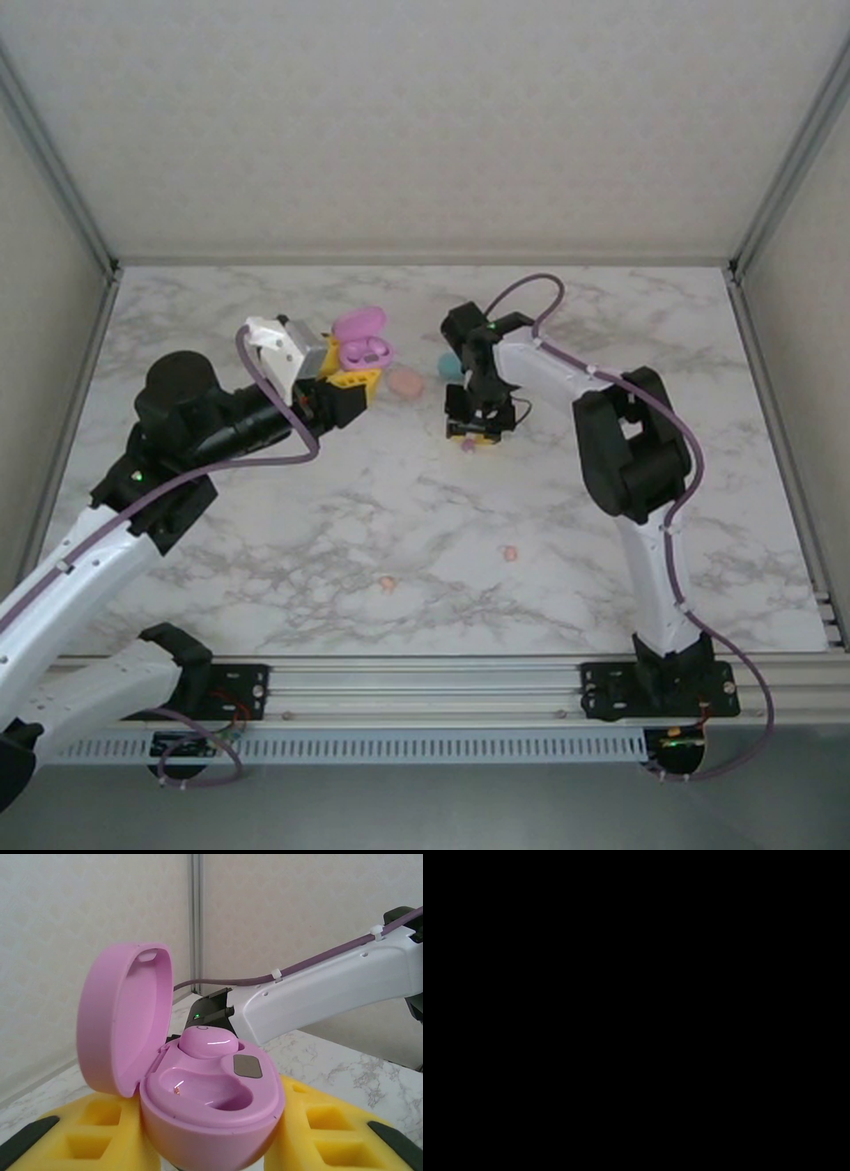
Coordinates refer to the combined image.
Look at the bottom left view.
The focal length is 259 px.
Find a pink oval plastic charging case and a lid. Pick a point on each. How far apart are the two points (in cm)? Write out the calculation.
Pink oval plastic charging case: pixel (205, 1118), depth: about 5.4 cm
Lid: pixel (122, 1019), depth: about 7.7 cm
Offset across the image: about 3.2 cm
Depth offset = 7.7 - 5.4 = 2.3 cm
Total distance = sqrt(offset across the image^2 + depth offset^2) = sqrt(3.2^2 + 2.3^2) = 3.9 cm
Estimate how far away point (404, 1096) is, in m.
0.546
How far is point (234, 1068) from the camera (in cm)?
7.7
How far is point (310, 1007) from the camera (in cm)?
24.9
